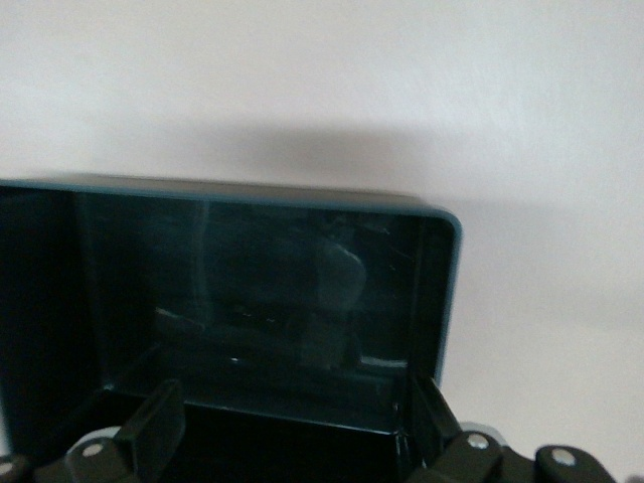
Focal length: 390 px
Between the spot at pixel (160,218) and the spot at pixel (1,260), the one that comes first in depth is the spot at pixel (1,260).
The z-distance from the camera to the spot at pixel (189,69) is 298 millimetres.
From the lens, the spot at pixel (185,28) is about 290 millimetres away.
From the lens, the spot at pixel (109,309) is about 352 millimetres away.
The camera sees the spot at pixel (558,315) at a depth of 303 millimetres.
